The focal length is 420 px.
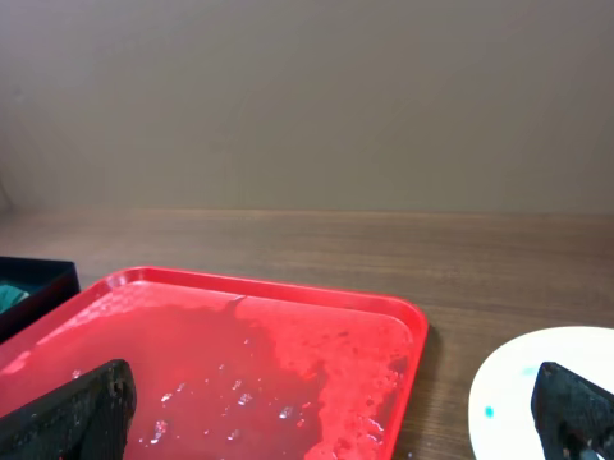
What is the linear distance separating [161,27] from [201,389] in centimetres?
53.5

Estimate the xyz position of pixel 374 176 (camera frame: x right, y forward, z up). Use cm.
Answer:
(10.1, 61.6, 7.9)

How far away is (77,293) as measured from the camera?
523 millimetres

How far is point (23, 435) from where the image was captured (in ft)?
0.214

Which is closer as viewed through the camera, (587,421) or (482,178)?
(587,421)

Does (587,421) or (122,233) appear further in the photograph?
(122,233)

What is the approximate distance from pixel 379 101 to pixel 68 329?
0.469 metres

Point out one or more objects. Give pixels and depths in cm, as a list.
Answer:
- plates [331,422]: 30.1 cm

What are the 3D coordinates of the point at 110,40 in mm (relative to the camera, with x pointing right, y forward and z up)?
(-310, 674, 302)

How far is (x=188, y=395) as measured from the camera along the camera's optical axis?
34.9 cm

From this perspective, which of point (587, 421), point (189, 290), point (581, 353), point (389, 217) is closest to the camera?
point (587, 421)

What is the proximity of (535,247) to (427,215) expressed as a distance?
159 mm

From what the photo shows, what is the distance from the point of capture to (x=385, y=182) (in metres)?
0.613

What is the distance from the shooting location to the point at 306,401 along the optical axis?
1.056ft

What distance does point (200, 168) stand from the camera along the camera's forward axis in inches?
28.56

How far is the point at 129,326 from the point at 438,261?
1.151 feet

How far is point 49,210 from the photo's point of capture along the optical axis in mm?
897

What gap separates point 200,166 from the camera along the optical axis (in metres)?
0.724
